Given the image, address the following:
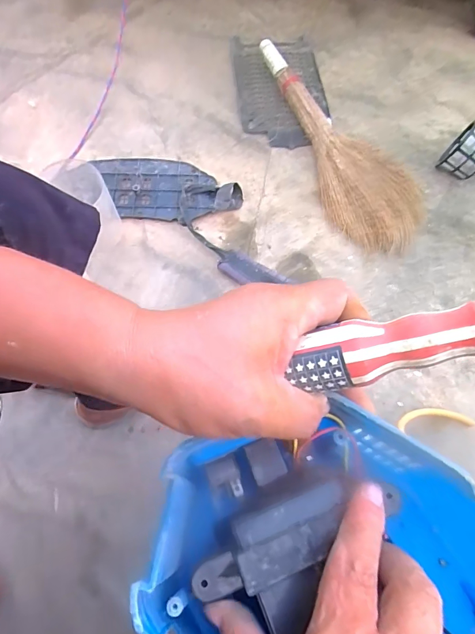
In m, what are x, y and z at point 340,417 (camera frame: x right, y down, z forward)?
(0.062, 0.060, 0.232)

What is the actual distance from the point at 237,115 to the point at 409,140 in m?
0.416

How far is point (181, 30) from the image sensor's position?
43.91 inches

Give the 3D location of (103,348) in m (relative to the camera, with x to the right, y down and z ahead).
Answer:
(-0.062, 0.015, 0.178)

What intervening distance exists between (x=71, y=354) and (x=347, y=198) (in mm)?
751

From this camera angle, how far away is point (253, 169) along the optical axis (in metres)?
0.873

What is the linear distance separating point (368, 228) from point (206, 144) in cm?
42.2

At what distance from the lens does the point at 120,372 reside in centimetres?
17.7

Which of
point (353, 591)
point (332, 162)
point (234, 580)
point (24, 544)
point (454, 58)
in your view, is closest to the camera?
point (353, 591)

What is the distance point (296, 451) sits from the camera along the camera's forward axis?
244 millimetres

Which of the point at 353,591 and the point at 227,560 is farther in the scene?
the point at 227,560

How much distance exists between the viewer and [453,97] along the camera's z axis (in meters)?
0.954

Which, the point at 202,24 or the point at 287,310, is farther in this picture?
the point at 202,24

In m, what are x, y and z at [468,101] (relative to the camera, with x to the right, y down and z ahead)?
(0.569, -0.529, 0.946)

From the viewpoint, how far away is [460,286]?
761 millimetres

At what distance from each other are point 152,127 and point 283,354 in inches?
35.88

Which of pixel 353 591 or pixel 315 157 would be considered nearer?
pixel 353 591

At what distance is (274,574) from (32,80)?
118.5 cm

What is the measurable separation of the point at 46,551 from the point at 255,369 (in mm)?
595

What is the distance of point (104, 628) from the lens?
0.530m

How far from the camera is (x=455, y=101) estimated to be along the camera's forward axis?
0.950 m

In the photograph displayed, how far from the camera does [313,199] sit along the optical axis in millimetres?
847

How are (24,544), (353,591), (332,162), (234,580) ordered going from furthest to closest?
(332,162) → (24,544) → (234,580) → (353,591)
